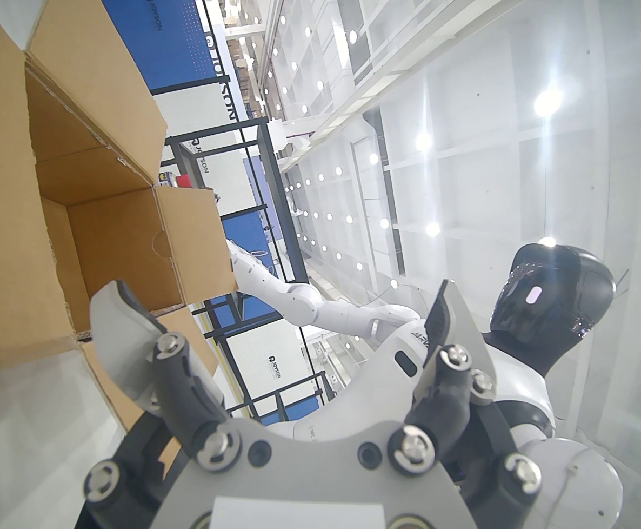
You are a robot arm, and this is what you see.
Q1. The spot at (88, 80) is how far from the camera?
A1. 9.9 in.

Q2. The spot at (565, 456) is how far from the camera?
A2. 11.3 in.

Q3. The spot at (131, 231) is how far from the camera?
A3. 17.5 in.

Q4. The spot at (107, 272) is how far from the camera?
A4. 17.1 in.

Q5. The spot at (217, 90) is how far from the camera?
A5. 101.4 in.

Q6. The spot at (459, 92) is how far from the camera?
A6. 131.3 in.

